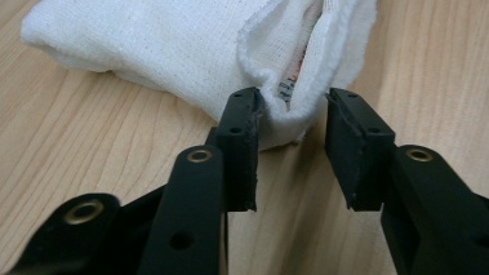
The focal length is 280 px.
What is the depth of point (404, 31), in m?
0.130
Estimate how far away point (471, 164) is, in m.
0.104
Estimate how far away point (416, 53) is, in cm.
12.5
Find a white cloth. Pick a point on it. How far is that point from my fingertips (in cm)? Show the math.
Where the fingertips would meet: pixel (298, 125), depth ≈ 11.2 cm
White cloth: pixel (204, 31), depth ≈ 10.6 cm
Forward = object depth - fingertip depth = 10.6 - 11.2 = -0.6 cm
Right of the fingertips ≈ -3.6 cm
Down from the fingertips ≈ -3.6 cm
Distance = √(forward² + right² + down²) = √((-0.6)² + (-3.6)² + (-3.6)²) = 5.1 cm
